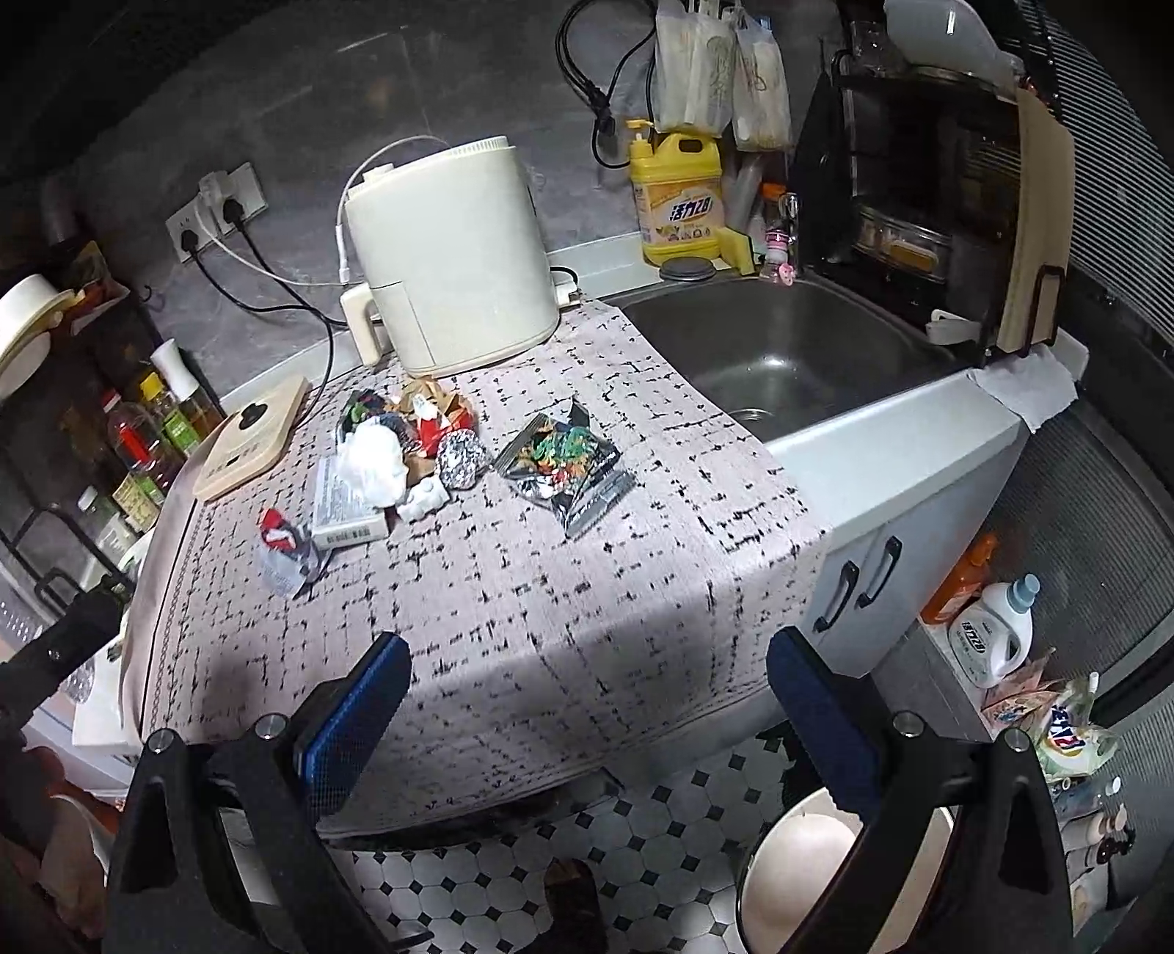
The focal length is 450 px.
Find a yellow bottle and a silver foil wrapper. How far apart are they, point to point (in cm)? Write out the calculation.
Yellow bottle: at (674, 177), depth: about 52.4 cm
Silver foil wrapper: at (462, 459), depth: about 34.7 cm
Offset in the image plane: about 49.5 cm
Depth offset = 52.4 - 34.7 = 17.7 cm
Distance = sqrt(offset in the image plane^2 + depth offset^2) = sqrt(49.5^2 + 17.7^2) = 52.6 cm
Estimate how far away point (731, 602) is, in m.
0.28
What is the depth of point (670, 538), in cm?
29.1
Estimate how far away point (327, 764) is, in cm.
6.7
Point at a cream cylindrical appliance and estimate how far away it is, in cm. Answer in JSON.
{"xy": [446, 240], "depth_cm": 37.6}
